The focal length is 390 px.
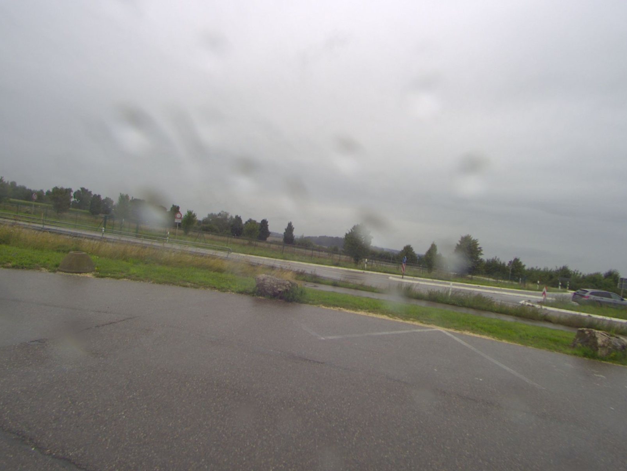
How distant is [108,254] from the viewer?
11.3 metres

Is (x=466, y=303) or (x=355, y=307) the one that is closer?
(x=355, y=307)

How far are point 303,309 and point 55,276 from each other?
17.3ft

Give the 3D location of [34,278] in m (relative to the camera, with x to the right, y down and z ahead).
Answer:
(-5.48, 0.82, 7.49)

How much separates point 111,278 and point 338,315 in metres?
5.20

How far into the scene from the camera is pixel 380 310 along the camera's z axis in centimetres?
898

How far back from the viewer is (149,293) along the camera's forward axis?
24.9 ft

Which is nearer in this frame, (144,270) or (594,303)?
(144,270)

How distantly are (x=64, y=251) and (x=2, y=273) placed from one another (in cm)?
332

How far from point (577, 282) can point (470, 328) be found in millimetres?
85464

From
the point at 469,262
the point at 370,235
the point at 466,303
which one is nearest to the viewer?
the point at 466,303

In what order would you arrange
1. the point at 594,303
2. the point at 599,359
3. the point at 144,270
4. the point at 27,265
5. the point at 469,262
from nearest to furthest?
the point at 599,359 → the point at 27,265 → the point at 144,270 → the point at 594,303 → the point at 469,262

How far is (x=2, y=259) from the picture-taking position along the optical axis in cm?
857

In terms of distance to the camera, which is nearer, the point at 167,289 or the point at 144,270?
the point at 167,289

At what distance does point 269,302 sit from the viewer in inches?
333

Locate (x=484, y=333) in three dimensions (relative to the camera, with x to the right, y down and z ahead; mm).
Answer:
(3540, 1960, 8021)

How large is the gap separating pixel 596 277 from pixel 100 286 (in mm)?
93499

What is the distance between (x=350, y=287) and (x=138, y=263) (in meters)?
12.9

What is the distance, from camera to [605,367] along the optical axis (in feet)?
22.1

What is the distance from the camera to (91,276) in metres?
8.63

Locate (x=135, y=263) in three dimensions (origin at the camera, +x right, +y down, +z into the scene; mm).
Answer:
(-5043, 777, 10851)

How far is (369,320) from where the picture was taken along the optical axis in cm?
770

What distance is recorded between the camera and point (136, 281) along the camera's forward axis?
28.4ft
